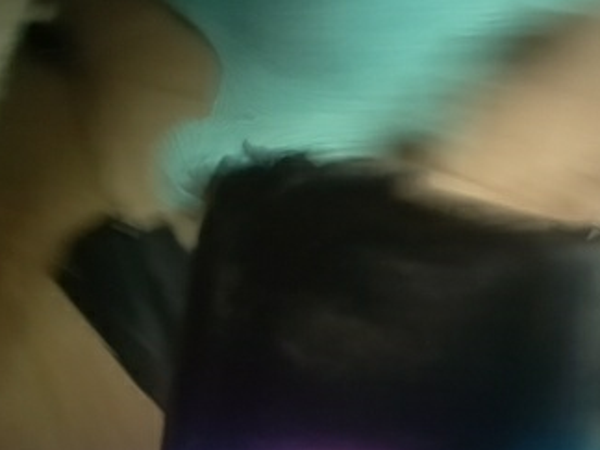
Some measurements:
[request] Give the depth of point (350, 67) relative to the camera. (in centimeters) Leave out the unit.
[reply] 11.0
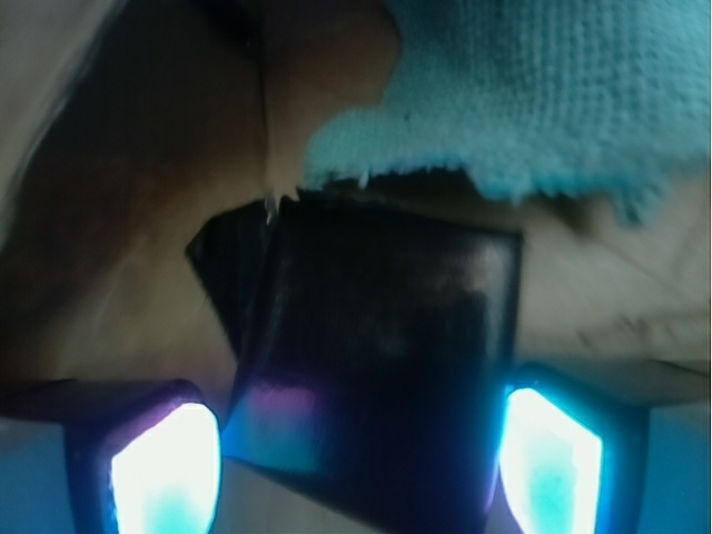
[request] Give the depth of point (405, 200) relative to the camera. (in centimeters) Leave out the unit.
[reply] 8.0
